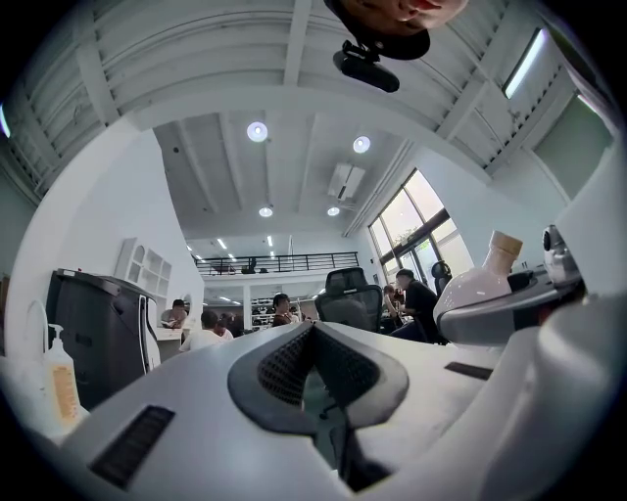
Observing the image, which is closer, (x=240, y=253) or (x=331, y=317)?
(x=331, y=317)

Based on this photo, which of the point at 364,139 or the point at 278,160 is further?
the point at 278,160

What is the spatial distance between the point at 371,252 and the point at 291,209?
412.6 cm

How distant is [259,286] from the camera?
559.6cm

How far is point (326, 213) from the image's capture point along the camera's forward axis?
23.482 feet

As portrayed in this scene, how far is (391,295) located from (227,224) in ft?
21.71

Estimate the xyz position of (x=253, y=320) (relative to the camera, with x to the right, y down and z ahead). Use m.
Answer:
(-2.294, 2.675, 5.261)

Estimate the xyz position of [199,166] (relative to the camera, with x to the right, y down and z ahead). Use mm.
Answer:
(-3955, -3006, 4030)

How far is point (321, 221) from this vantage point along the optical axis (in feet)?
23.47

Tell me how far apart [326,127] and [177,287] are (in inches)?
225.77

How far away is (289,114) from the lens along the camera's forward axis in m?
3.38

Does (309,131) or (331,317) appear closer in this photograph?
(331,317)

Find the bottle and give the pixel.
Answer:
(479,289)

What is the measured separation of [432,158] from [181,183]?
818.4 cm

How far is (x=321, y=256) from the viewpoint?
668.5 cm

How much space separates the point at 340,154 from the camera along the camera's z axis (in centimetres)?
464.3

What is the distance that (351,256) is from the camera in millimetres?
6920

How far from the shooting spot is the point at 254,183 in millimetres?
5376
